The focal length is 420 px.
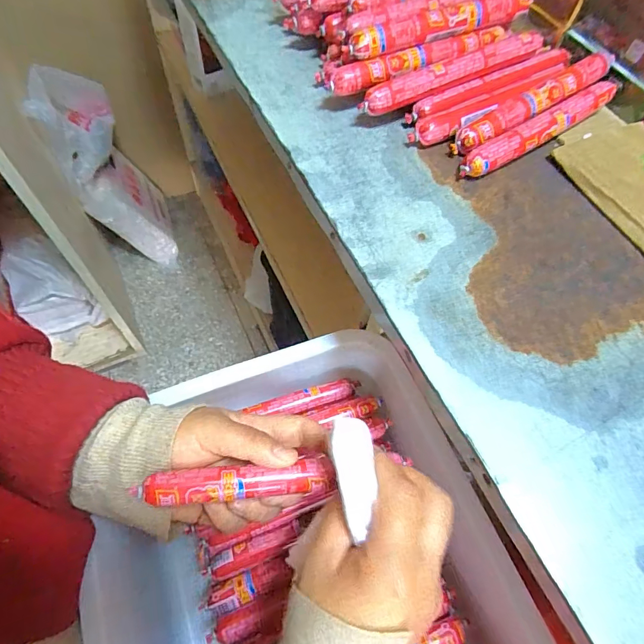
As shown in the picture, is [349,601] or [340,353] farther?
[340,353]

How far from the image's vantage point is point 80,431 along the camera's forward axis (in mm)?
249

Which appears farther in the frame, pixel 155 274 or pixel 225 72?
pixel 155 274

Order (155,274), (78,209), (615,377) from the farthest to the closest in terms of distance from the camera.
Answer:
(155,274) > (78,209) > (615,377)

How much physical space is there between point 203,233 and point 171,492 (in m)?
1.165

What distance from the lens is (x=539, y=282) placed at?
0.261 metres

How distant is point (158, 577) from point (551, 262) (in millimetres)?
379

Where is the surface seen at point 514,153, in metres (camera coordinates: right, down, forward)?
(0.137, -0.120, 0.301)

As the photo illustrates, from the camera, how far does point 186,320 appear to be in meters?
1.156

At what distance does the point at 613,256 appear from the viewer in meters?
0.276

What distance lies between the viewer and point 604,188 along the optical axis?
300mm

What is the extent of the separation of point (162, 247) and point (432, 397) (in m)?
1.125

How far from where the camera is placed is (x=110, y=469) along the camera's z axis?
25.2 centimetres

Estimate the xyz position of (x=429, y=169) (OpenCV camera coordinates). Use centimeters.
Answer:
(7.9, -11.2, 31.1)

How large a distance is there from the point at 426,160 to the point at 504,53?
0.378 ft

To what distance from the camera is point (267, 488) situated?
0.250 meters

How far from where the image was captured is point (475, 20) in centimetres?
33.1

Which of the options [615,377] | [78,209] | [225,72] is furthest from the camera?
[78,209]

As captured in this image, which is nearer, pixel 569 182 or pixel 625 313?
pixel 625 313

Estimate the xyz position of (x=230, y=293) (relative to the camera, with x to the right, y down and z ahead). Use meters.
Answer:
(-0.265, -0.082, 1.227)

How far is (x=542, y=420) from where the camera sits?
21.6 cm

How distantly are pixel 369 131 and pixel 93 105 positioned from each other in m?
0.882

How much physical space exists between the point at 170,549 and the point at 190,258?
1023 millimetres
